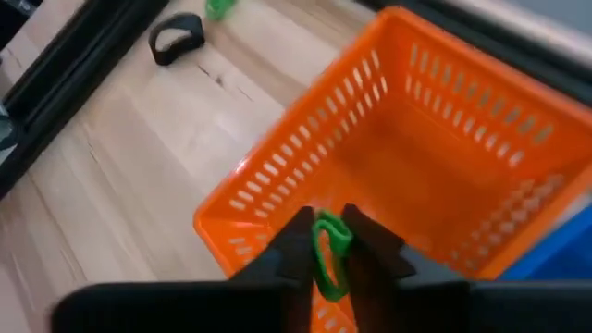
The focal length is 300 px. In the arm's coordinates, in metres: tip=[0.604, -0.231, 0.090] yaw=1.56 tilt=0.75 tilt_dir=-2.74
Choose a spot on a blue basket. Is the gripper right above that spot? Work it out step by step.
Blue basket: pixel (564, 265)
Spot straight below the gripper: (366, 238)
Gap right in the picture: about 0.095 m
Gap up in the picture: about -0.016 m
Picture right, in the arm's axes = (cos(yaw), sin(yaw)) = (cos(1.56), sin(1.56)) = (0.011, 1.000)
Picture up, in the arm's axes = (-sin(yaw), cos(yaw)) = (-1.000, 0.011)
Move = gap right * picture right + gap up * picture up = 0.095 * (0.011, 1.000) + (-0.016) * (-1.000, 0.011) = (0.017, 0.095) m
Target = tip + move = (0.604, -0.231) + (0.017, 0.095) = (0.621, -0.136) m
Distance to move = sqrt(0.017^2 + 0.095^2) = 0.097 m
Lined up (within 0.02 m)? 0.097 >= 0.02, so no
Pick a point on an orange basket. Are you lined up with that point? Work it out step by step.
Orange basket: pixel (426, 137)
Spot straight below the gripper: (366, 238)
Gap right in the picture: about 0.041 m
Gap up in the picture: about 0.058 m
Picture right, in the arm's axes = (cos(yaw), sin(yaw)) = (cos(1.56), sin(1.56)) = (0.011, 1.000)
Picture up, in the arm's axes = (-sin(yaw), cos(yaw)) = (-1.000, 0.011)
Move = gap right * picture right + gap up * picture up = 0.041 * (0.011, 1.000) + 0.058 * (-1.000, 0.011) = (-0.058, 0.042) m
Target = tip + move = (0.604, -0.231) + (-0.058, 0.042) = (0.546, -0.189) m
Distance to move = sqrt((-0.058)^2 + 0.042^2) = 0.072 m
Lined up (within 0.02 m)? 0.072 >= 0.02, so no
